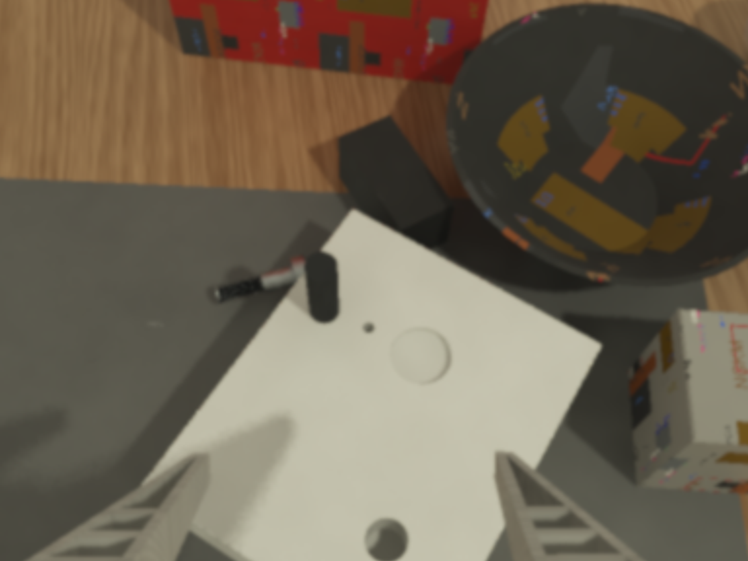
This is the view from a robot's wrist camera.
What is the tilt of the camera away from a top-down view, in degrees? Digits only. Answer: 28
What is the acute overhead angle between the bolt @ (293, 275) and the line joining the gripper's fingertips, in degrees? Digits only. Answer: 18
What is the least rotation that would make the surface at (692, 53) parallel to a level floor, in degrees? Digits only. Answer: 54
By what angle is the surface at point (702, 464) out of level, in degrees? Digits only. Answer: 90
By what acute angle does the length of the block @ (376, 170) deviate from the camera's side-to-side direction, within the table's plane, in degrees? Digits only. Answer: 60
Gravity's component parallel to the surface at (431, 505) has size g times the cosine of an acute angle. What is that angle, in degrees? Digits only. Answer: 90
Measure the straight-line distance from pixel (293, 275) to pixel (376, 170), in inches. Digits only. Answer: 2
